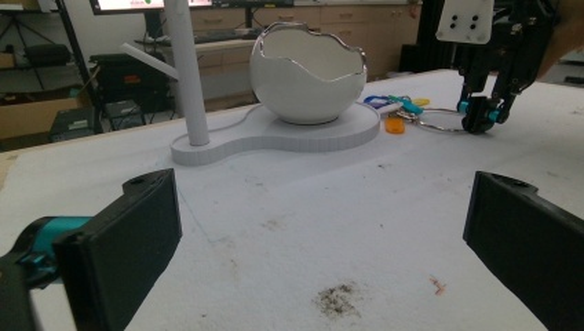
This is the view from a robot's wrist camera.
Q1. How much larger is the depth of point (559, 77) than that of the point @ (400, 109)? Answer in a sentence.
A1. How much farther point (559, 77) is than the point @ (400, 109) from the camera: 113.4 inches.

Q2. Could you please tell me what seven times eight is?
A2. Seven times eight is fifty-six.

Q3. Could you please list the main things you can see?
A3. White bowl, grey stand, key ring, colourful tags, robot grippers

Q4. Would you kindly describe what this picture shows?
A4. A white bowl with a wavy silver rim sits on a pale stand on a white work surface, with a robot gripper near a ring of colourful tags and another gripper's black fingers in the foreground.

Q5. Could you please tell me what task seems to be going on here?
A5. Robot handling a ring of tags

